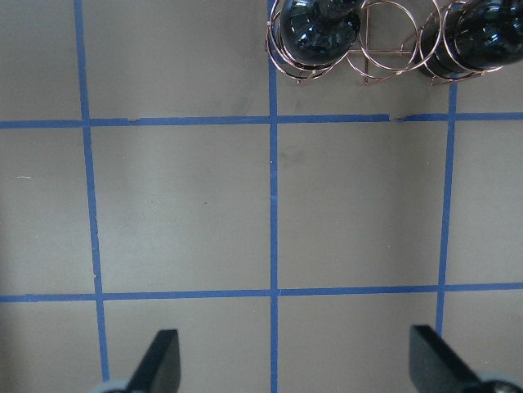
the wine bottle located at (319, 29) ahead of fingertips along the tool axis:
164 mm
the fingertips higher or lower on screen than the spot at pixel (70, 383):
higher
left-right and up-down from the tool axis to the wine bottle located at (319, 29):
33 mm to the right and 180 mm up
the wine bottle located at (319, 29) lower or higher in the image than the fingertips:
higher
